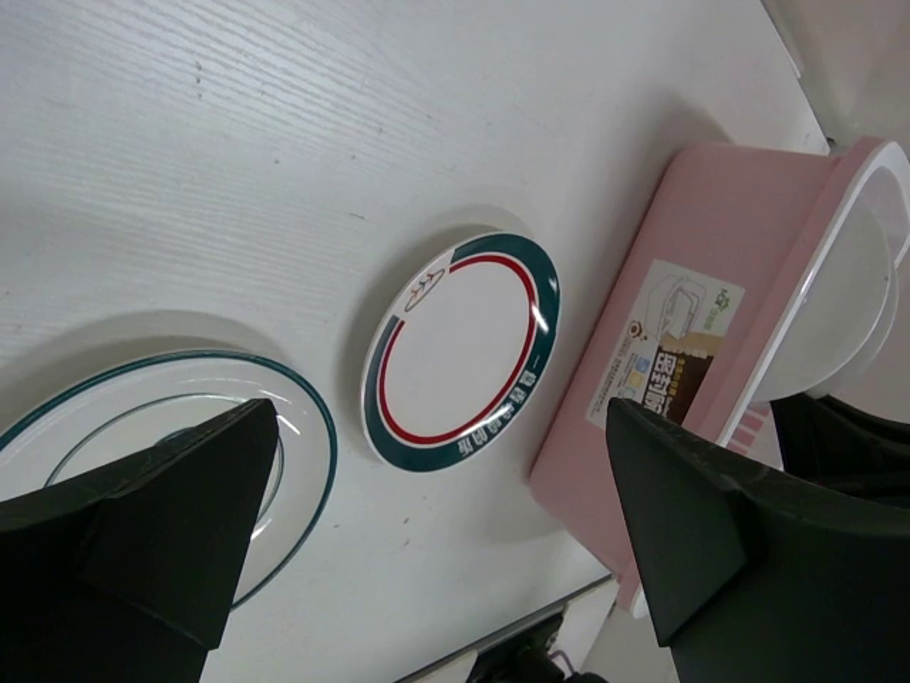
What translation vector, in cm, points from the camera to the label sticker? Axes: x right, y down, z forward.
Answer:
(17.8, -3.2, 43.7)
